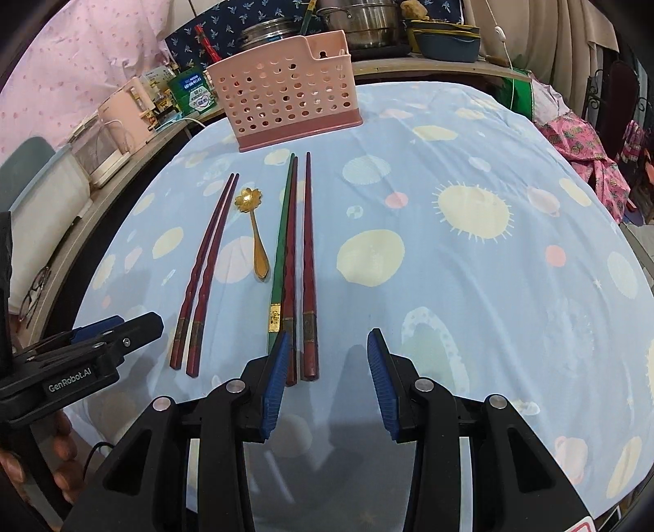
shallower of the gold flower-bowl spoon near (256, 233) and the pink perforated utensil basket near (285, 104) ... gold flower-bowl spoon
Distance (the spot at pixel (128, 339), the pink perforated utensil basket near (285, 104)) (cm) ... 31
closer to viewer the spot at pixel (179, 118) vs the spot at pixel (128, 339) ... spot at pixel (128, 339)
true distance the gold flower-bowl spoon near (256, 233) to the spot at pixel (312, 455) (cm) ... 17
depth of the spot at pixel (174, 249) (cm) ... 23
